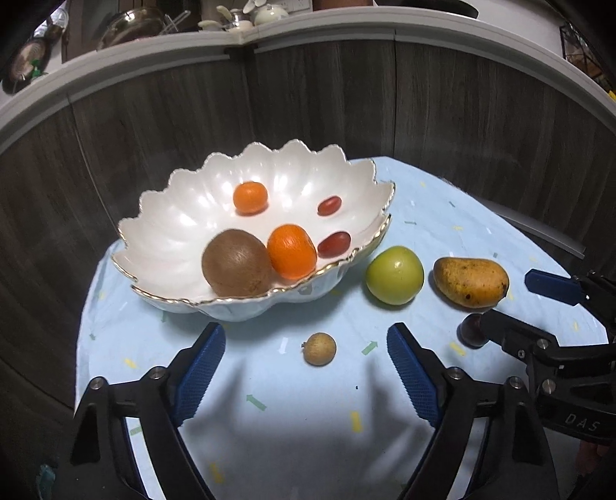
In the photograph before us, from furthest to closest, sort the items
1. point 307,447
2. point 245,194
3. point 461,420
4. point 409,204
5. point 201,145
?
point 201,145
point 409,204
point 245,194
point 307,447
point 461,420

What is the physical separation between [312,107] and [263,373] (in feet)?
1.758

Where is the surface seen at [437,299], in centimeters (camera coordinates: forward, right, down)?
(18.3, 11.7, 3.4)

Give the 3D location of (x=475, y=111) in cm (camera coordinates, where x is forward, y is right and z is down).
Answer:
(29.0, 32.3, -28.5)

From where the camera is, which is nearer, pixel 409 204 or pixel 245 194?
pixel 245 194

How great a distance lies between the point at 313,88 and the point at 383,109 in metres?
0.164

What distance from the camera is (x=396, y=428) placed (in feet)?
0.375

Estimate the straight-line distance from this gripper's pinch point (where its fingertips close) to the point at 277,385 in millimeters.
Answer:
55

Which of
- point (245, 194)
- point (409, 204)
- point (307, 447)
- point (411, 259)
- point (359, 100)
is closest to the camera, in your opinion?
point (307, 447)

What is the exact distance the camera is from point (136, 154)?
328mm

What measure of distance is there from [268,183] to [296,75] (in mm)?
331

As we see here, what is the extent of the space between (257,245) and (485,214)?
0.314 meters

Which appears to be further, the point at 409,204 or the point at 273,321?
the point at 409,204

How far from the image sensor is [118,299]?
0.657 ft

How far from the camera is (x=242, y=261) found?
0.517 feet

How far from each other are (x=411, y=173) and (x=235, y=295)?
354mm

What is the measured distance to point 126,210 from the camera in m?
0.350

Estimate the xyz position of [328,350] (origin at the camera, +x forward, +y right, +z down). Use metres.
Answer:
(0.148, 0.016, 0.059)

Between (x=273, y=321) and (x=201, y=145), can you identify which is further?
(x=201, y=145)

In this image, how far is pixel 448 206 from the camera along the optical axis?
28.6 cm

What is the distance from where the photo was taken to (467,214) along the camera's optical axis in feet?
0.890

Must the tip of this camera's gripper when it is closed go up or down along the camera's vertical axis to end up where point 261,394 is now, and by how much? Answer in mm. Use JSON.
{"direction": "down", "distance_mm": 55}

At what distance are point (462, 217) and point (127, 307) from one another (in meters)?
0.421

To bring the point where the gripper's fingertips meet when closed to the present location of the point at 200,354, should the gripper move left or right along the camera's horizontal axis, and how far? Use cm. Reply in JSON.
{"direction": "left", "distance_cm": 4.0}

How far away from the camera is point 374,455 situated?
0.337 ft

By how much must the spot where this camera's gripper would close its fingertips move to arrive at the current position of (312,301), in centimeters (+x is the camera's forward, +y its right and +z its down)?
(6.6, 0.6, -0.1)

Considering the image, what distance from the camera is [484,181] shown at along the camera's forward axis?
0.370 m
